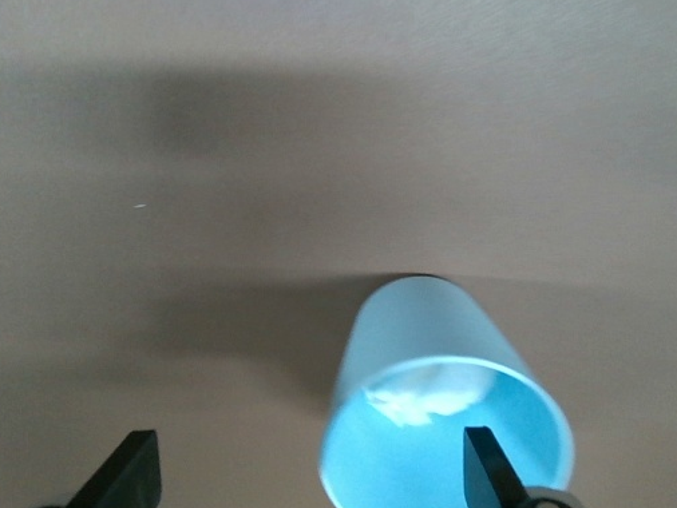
The gripper is lined up with the cup once it moves 2.7 centimetres right and 2.7 centimetres down.
Counting only the direction the gripper points, the cup is ahead of the jaw tips by 3.6 centimetres.
